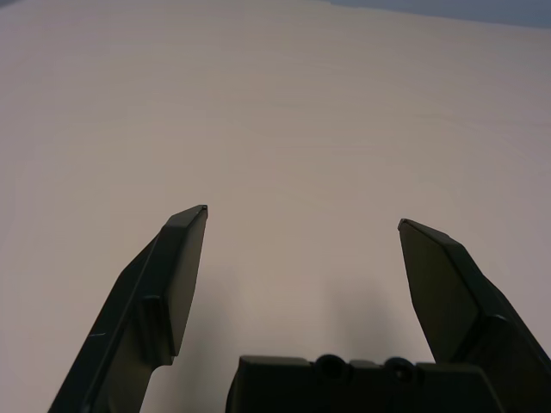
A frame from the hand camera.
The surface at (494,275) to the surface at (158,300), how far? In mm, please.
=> approximately 193 millimeters
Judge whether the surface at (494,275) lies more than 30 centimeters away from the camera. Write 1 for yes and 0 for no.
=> 0
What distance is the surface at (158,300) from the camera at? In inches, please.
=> approximately 3.0 inches
